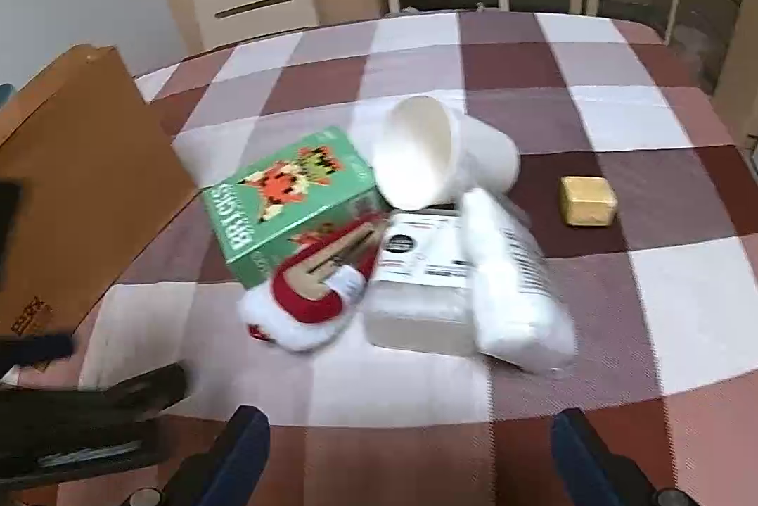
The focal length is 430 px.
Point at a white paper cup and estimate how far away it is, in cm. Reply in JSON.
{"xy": [434, 153], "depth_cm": 24.6}
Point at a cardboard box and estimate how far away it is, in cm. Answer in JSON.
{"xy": [101, 174], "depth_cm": 26.3}
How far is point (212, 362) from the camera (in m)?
0.27
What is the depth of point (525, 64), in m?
0.40
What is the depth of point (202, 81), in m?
0.48
